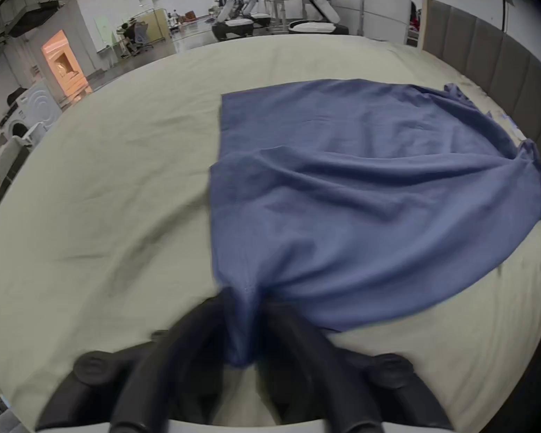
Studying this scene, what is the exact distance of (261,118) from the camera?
7.97 inches

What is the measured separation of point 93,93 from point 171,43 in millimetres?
5374

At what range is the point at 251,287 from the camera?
0.127 m

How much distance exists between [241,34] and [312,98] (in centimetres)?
350.1

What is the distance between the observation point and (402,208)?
0.533 ft

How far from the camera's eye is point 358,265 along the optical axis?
0.141 m

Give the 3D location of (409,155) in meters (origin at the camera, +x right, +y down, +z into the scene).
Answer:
(0.173, -0.071, 0.198)

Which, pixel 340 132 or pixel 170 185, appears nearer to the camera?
pixel 170 185

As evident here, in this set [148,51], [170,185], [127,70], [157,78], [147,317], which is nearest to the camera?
[147,317]

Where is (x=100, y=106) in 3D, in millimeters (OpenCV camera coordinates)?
(-450, -293, 336)

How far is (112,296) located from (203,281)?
0.244 feet

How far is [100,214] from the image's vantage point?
14.5cm

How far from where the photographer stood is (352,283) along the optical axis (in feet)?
0.442

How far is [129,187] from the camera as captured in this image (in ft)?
0.527

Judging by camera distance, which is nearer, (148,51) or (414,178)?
(414,178)

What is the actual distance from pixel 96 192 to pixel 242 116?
0.626 feet

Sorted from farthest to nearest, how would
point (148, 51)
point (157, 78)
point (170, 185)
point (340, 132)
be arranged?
point (148, 51) > point (157, 78) > point (340, 132) > point (170, 185)

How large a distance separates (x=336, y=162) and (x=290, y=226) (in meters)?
0.085

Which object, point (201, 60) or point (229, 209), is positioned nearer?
point (229, 209)

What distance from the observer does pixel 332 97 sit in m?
0.221

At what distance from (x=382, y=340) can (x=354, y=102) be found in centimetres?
25.6

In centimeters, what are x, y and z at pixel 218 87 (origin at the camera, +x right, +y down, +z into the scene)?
(-7.7, -20.3, 26.0)

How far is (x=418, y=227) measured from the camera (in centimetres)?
15.0
